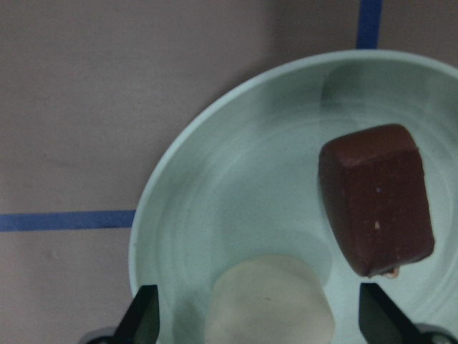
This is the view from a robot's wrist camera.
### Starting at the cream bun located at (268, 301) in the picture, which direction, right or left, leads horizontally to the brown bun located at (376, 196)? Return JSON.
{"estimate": "right"}

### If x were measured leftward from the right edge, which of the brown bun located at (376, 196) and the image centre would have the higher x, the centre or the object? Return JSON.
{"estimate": "the centre"}

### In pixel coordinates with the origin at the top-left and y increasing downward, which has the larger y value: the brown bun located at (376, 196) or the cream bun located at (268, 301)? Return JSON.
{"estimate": "the cream bun"}

